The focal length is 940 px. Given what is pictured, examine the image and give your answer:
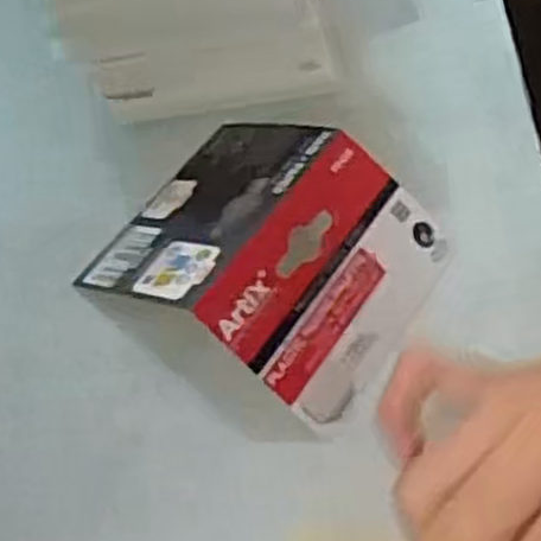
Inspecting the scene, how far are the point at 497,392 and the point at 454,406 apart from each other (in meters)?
0.014

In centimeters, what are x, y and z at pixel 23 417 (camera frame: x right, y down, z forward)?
(-8.5, 5.0, 33.2)

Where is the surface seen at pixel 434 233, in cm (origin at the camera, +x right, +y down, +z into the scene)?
(6.4, -1.5, 36.5)

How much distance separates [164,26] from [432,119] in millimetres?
124

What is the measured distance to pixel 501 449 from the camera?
0.268 meters

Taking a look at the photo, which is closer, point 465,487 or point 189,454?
point 465,487

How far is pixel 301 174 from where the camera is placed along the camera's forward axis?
351 mm

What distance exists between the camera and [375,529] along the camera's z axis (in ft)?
0.996

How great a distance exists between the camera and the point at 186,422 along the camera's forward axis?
328mm

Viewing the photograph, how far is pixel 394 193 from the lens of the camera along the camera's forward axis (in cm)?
36.2

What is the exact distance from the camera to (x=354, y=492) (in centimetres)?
31.0

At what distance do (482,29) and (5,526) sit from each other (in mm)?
303

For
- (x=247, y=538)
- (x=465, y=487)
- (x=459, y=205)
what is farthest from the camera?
(x=459, y=205)

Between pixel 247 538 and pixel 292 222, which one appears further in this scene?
pixel 292 222

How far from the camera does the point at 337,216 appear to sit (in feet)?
1.144

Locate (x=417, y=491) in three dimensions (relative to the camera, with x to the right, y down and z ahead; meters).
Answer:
(0.042, 0.063, 0.277)

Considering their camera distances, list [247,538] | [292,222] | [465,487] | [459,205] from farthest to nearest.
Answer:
[459,205], [292,222], [247,538], [465,487]

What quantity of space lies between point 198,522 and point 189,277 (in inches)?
3.15

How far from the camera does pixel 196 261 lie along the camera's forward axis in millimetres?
332

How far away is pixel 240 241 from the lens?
334 millimetres

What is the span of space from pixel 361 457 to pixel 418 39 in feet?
0.695

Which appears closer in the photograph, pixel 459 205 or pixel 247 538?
pixel 247 538

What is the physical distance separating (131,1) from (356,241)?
13.0cm
